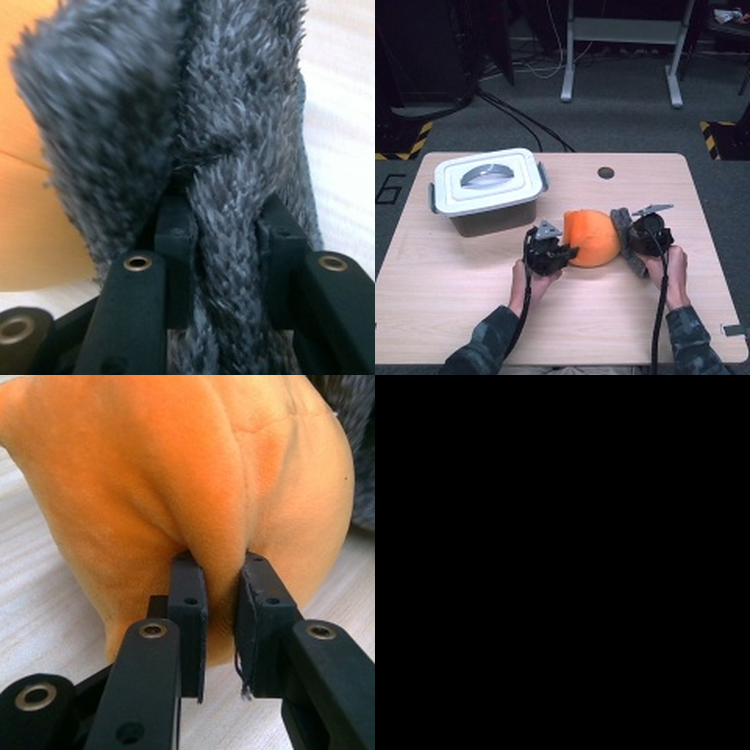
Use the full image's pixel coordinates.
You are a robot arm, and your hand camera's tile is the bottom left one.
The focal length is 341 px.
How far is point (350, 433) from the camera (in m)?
0.166
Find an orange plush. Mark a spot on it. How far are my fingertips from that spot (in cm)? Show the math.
Where the fingertips would meet: pixel (216, 585), depth ≈ 11.4 cm
Orange plush: pixel (169, 475), depth ≈ 8.5 cm
Forward = object depth - fingertip depth = 8.5 - 11.4 = -2.9 cm
Right of the fingertips ≈ -1.4 cm
Down from the fingertips ≈ -2.9 cm
Total distance = sqrt(forward^2 + right^2 + down^2) = sqrt((-2.9)^2 + (-1.4)^2 + (-2.9)^2) = 4.3 cm
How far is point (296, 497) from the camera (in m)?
0.117
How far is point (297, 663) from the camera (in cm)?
6.7
